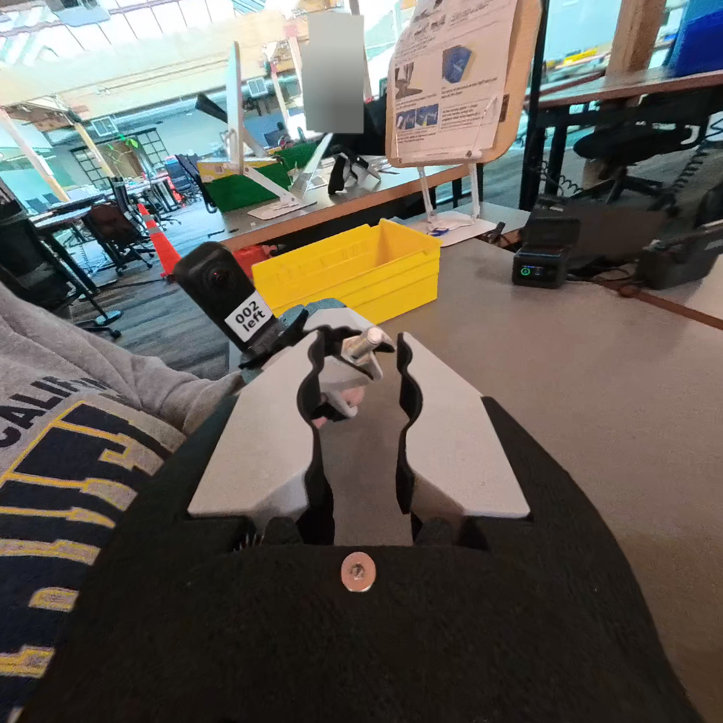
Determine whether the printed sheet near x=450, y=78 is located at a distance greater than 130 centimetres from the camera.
No
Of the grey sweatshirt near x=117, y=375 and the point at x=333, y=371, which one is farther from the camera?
The grey sweatshirt near x=117, y=375
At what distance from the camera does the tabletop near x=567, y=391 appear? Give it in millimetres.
330 millimetres
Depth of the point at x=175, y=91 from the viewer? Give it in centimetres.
483.9 centimetres
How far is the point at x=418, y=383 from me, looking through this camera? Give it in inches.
3.9 inches
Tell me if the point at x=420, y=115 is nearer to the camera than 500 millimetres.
No
